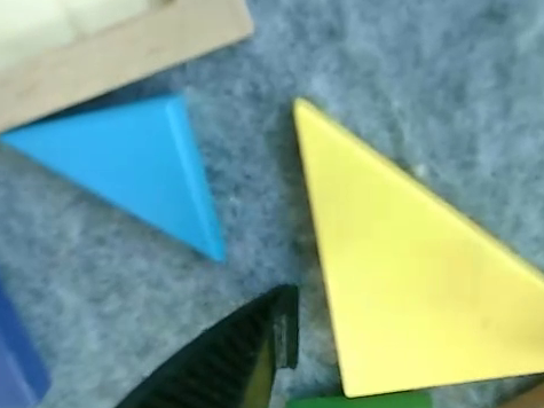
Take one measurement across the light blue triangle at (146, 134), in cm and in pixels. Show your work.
Actual size ≈ 2.4 cm
Opposite edges: (110, 203), (168, 95)
Size in the image = √((168 − 110)² + (203 − 95)²) = 123 px
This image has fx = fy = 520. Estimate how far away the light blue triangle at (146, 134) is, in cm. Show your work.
Distance from the camera = focal length × actual size ÷ size in the image = 520 × 2.4 ÷ 123 = 10.1 cm
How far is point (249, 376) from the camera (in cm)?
9.4
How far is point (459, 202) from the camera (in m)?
0.11
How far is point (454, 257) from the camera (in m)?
0.10
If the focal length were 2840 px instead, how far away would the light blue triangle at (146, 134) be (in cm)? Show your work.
Distance from the camera = focal length × actual size ÷ size in the image = 2840 × 2.4 ÷ 123 = 55.4 cm
